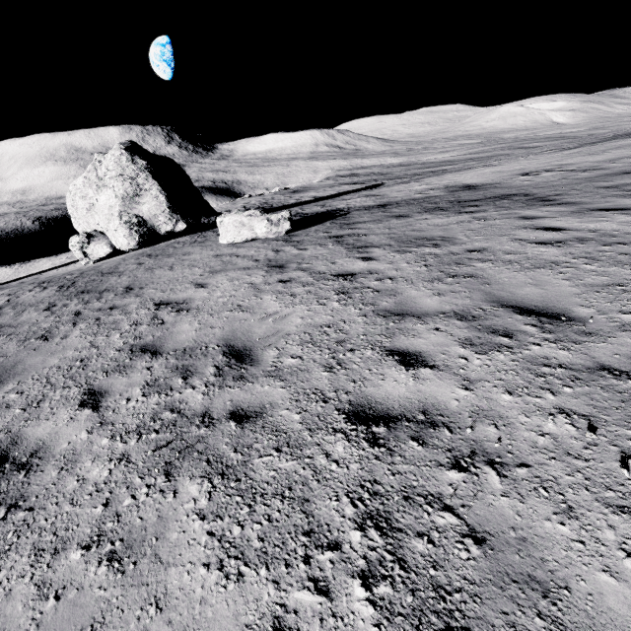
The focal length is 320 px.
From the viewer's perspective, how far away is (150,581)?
210cm

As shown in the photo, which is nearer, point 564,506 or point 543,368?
point 564,506

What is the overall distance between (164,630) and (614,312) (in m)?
5.36

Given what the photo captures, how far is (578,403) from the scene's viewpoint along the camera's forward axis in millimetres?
2781

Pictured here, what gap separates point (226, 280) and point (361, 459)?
621cm

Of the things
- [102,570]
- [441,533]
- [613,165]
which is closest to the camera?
[441,533]

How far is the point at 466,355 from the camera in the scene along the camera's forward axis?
3639mm

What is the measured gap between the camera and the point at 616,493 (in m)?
2.10

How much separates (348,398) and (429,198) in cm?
1333

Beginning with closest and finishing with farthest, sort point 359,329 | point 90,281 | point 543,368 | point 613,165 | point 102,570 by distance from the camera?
point 102,570, point 543,368, point 359,329, point 90,281, point 613,165

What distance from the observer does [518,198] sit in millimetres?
10445

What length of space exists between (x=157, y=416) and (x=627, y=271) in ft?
22.4

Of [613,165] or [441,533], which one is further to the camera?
[613,165]

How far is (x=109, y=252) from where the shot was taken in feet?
57.0

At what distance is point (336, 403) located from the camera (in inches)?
130

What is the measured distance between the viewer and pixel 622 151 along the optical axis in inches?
564

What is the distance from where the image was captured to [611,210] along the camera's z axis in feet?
24.5

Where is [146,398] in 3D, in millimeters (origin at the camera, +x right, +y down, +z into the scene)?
(-2121, 1045, 3957)

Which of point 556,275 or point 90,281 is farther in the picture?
point 90,281

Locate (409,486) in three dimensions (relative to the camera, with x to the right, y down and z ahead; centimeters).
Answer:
(71, 129, 238)

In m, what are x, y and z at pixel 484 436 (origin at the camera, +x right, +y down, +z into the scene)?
(1.42, 1.02, 2.65)

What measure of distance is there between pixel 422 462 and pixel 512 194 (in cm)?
1197

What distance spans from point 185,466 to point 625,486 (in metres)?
3.38
